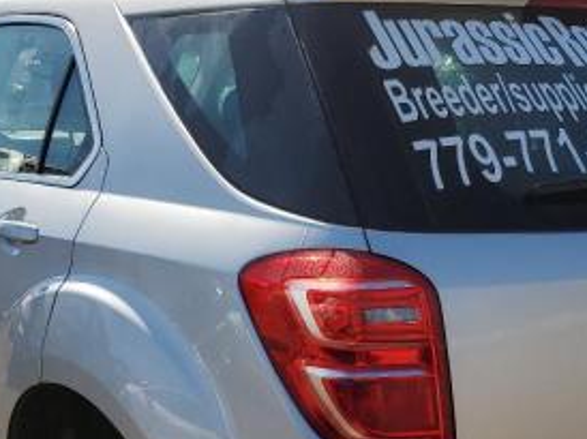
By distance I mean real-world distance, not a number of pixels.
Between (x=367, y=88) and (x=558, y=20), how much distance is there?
0.59 meters

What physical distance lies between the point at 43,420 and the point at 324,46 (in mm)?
1161

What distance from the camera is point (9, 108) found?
3.00 m

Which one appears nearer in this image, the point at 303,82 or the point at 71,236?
the point at 303,82

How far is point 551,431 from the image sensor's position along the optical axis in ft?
6.15

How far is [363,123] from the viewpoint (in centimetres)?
198

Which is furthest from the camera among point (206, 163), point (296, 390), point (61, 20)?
point (61, 20)

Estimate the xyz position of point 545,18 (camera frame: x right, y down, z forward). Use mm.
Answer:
(543, -431, 2352)

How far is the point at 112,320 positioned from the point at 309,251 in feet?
1.71

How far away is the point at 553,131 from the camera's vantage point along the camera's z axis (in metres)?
2.14

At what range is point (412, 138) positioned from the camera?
199 cm

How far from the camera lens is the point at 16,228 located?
2621mm

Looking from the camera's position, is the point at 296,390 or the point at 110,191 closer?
the point at 296,390

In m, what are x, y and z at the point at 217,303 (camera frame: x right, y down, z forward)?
(-0.14, 0.15, 1.95)

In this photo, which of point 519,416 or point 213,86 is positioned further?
point 213,86

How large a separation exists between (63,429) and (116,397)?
18.9 inches

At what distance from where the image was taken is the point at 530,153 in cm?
208

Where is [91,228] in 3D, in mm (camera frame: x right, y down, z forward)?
(-441, 20, 2361)

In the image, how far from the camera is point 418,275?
1826 mm

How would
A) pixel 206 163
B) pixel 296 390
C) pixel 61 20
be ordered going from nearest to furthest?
pixel 296 390 < pixel 206 163 < pixel 61 20

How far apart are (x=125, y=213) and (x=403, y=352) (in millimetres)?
772

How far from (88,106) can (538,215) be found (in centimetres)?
112

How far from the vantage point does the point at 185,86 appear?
2.31 meters
